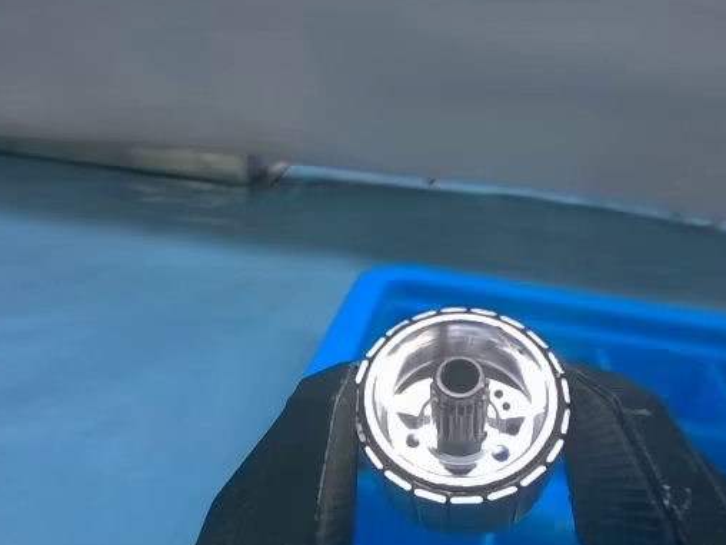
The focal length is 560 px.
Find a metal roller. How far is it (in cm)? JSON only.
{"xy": [462, 419], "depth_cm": 8.6}
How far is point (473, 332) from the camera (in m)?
0.100
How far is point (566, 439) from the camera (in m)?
0.095
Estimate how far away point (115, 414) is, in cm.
25.1
